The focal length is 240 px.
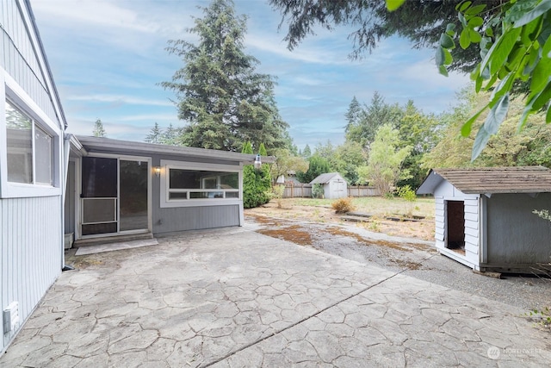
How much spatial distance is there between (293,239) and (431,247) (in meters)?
2.98

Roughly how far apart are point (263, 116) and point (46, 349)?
1631cm

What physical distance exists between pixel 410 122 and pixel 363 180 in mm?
7890

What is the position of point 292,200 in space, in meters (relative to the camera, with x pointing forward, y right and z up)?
(18.67, 1.30, -1.27)

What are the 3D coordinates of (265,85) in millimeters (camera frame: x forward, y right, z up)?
(17391, -716, 7098)

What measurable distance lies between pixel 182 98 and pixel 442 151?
15.6 metres

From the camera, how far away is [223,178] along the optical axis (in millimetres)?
7234

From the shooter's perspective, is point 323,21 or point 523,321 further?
point 323,21

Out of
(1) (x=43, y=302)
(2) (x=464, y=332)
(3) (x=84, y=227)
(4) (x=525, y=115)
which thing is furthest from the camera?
(3) (x=84, y=227)

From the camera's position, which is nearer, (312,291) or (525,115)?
(525,115)

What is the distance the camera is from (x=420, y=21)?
138 inches

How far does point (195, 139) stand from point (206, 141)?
33.1 inches

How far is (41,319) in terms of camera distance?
7.70ft

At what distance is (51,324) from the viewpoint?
2268 mm

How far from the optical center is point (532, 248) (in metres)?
3.43

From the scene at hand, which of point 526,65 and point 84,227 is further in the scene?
point 84,227

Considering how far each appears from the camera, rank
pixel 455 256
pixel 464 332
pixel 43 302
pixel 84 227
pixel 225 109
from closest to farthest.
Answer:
pixel 464 332 → pixel 43 302 → pixel 455 256 → pixel 84 227 → pixel 225 109

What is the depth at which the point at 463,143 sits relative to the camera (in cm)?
956

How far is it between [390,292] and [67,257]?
5.32 metres

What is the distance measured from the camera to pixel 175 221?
6.32 metres

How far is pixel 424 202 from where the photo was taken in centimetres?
1566

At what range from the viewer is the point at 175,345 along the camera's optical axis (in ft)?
6.56

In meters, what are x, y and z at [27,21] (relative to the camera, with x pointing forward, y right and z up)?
(2.37, -2.44, 1.59)
